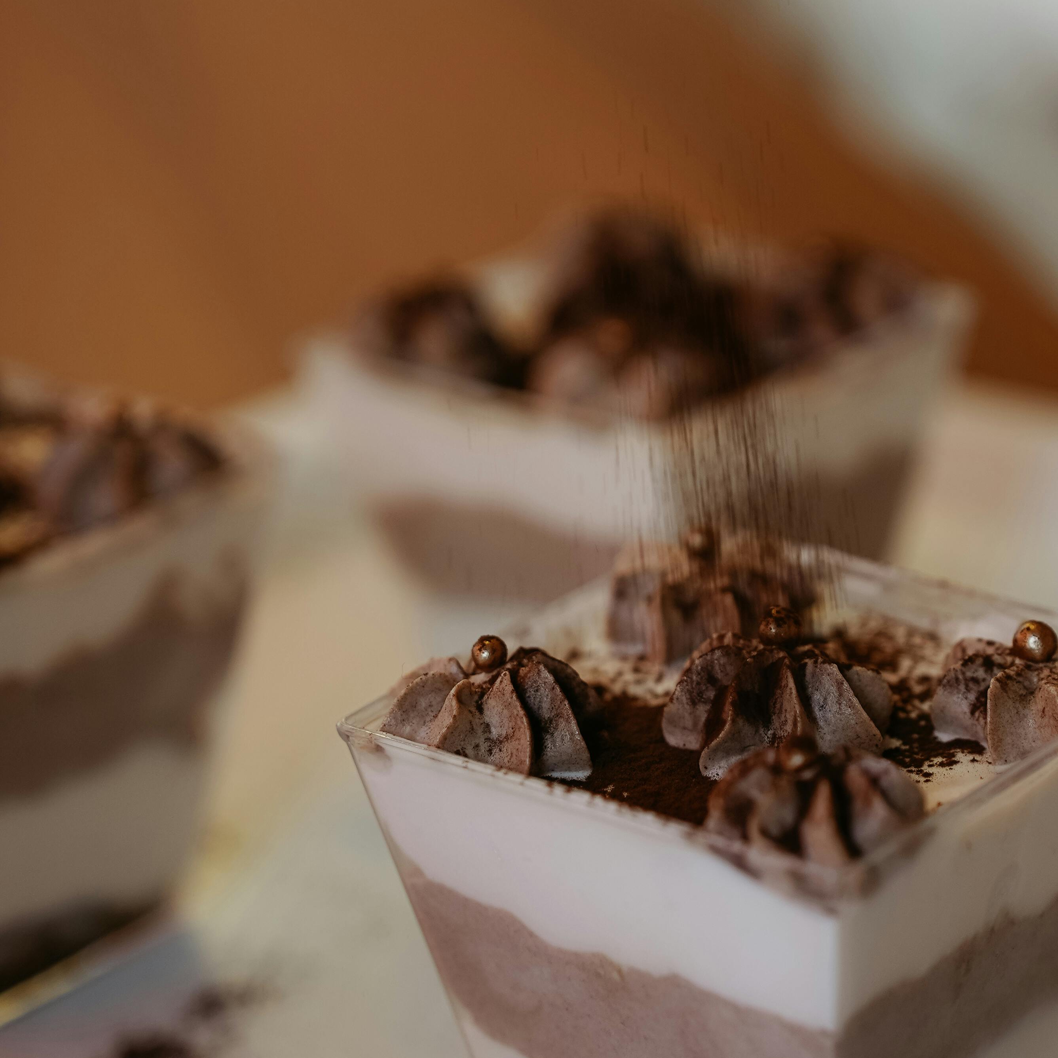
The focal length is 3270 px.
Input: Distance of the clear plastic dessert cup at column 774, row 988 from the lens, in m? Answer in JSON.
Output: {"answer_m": 0.283}
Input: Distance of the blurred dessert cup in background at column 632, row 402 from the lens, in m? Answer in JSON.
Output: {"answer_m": 0.427}
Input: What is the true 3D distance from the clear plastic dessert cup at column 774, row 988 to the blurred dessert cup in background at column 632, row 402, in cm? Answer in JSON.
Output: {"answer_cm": 15.3}
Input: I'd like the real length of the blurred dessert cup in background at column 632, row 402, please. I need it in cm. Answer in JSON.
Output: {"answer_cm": 8.7}
